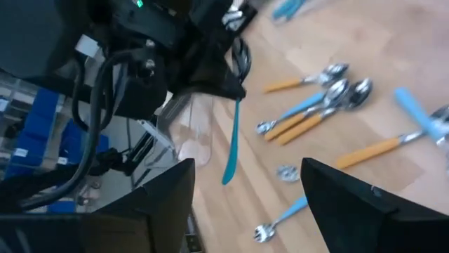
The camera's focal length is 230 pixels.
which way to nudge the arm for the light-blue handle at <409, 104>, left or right Right
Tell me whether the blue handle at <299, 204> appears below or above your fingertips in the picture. Below
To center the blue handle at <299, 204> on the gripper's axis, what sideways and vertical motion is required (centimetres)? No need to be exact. Right: 12 cm and down: 20 cm
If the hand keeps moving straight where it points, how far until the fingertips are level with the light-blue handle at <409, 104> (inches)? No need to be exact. 8 in
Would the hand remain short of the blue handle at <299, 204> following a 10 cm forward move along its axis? Yes
